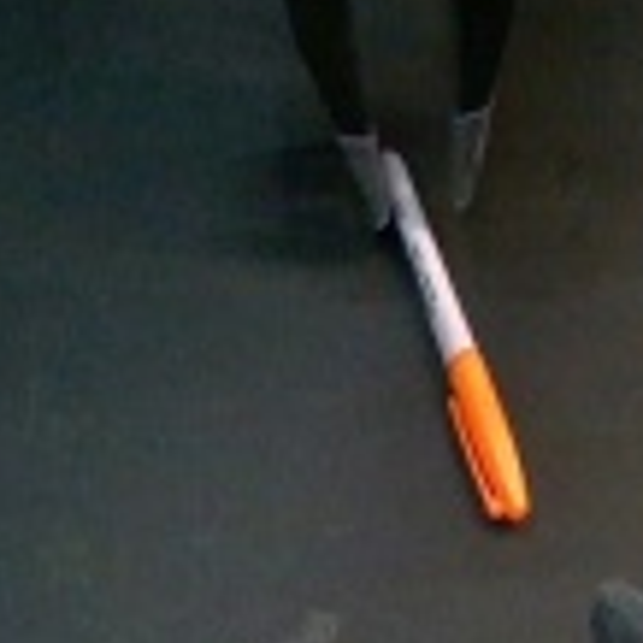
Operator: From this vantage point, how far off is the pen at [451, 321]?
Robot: 35.5 cm
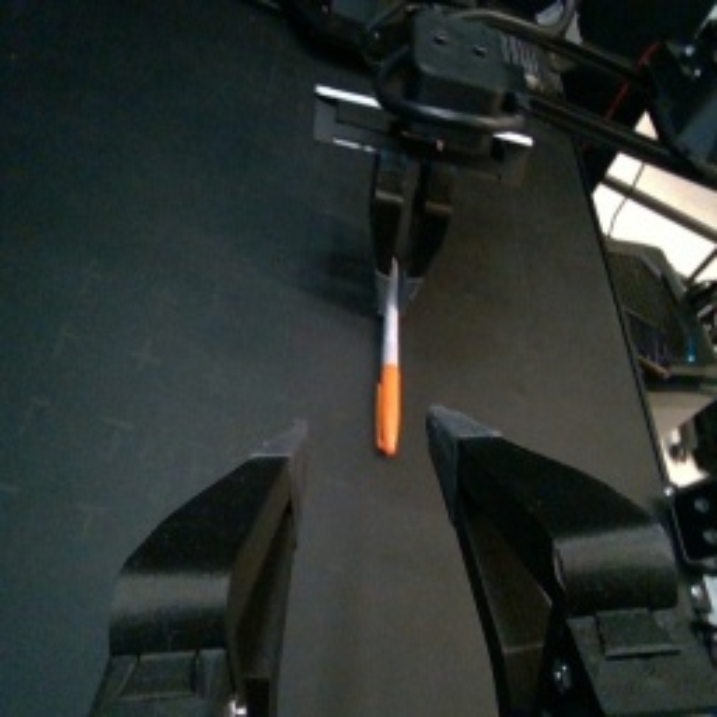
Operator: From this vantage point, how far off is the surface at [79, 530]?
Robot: 25.5 cm
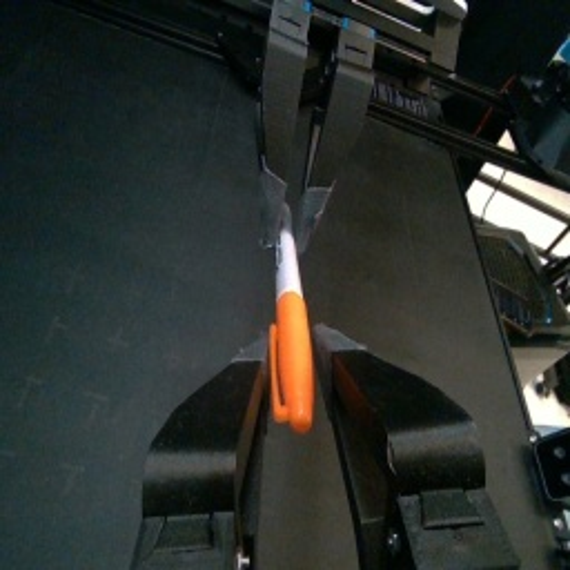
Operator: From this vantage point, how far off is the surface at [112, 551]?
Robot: 24.6 cm
